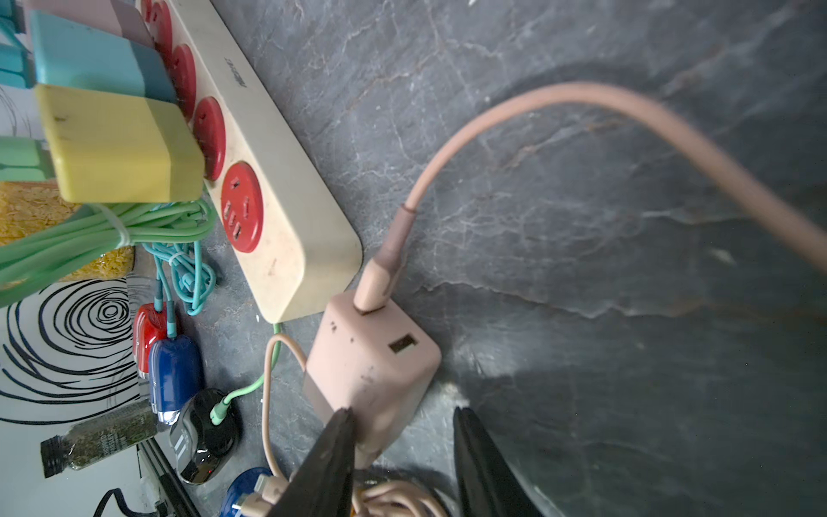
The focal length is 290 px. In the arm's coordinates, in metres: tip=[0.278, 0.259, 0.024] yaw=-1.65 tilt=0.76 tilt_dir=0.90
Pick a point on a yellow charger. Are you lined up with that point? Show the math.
Yellow charger: pixel (127, 155)
Where the gripper would land if it went straight down: (406, 422)
Error right in the picture: about -0.096 m
Error up in the picture: about 0.085 m
Picture right, in the arm's axes = (cos(yaw), sin(yaw)) = (cos(-1.65), sin(-1.65)) = (-0.079, -0.997)
Picture up, in the arm's axes = (-sin(yaw), cos(yaw)) = (0.997, -0.079)
Move = error right * picture right + error up * picture up = -0.096 * (-0.079, -0.997) + 0.085 * (0.997, -0.079) = (0.092, 0.089) m
New position = tip + move = (0.278, 0.259) + (0.092, 0.089) = (0.370, 0.348) m
Length of the move = sqrt(0.092^2 + 0.089^2) = 0.128 m
Lined up (within 0.02 m)? 0.128 >= 0.02, so no
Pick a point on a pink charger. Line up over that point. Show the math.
Pink charger: pixel (113, 17)
Where the gripper would land if it went straight down: (406, 422)
Error right in the picture: about -0.161 m
Error up in the picture: about 0.163 m
Picture right, in the arm's axes = (cos(yaw), sin(yaw)) = (cos(-1.65), sin(-1.65)) = (-0.079, -0.997)
Picture up, in the arm's axes = (-sin(yaw), cos(yaw)) = (0.997, -0.079)
Move = error right * picture right + error up * picture up = -0.161 * (-0.079, -0.997) + 0.163 * (0.997, -0.079) = (0.175, 0.148) m
New position = tip + move = (0.278, 0.259) + (0.175, 0.148) = (0.453, 0.407) m
Length of the move = sqrt(0.175^2 + 0.148^2) = 0.229 m
Lined up before moving (within 0.02 m)? 0.229 >= 0.02, so no
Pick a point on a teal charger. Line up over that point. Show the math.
Teal charger: pixel (84, 58)
Where the gripper would land if it went straight down: (406, 422)
Error right in the picture: about -0.128 m
Error up in the picture: about 0.126 m
Picture right, in the arm's axes = (cos(yaw), sin(yaw)) = (cos(-1.65), sin(-1.65)) = (-0.079, -0.997)
Picture up, in the arm's axes = (-sin(yaw), cos(yaw)) = (0.997, -0.079)
Move = error right * picture right + error up * picture up = -0.128 * (-0.079, -0.997) + 0.126 * (0.997, -0.079) = (0.136, 0.118) m
New position = tip + move = (0.278, 0.259) + (0.136, 0.118) = (0.414, 0.377) m
Length of the move = sqrt(0.136^2 + 0.118^2) = 0.180 m
Lined up before moving (within 0.02 m)? 0.180 >= 0.02, so no
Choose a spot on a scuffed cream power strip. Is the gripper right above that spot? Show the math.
Scuffed cream power strip: pixel (291, 235)
Where the gripper would land if it went straight down: (406, 422)
Error right in the picture: about -0.042 m
Error up in the picture: about 0.057 m
Picture right, in the arm's axes = (cos(yaw), sin(yaw)) = (cos(-1.65), sin(-1.65)) = (-0.079, -0.997)
Picture up, in the arm's axes = (-sin(yaw), cos(yaw)) = (0.997, -0.079)
Move = error right * picture right + error up * picture up = -0.042 * (-0.079, -0.997) + 0.057 * (0.997, -0.079) = (0.060, 0.037) m
New position = tip + move = (0.278, 0.259) + (0.060, 0.037) = (0.338, 0.296) m
Length of the move = sqrt(0.060^2 + 0.037^2) = 0.070 m
Lined up (within 0.02 m)? 0.070 >= 0.02, so no
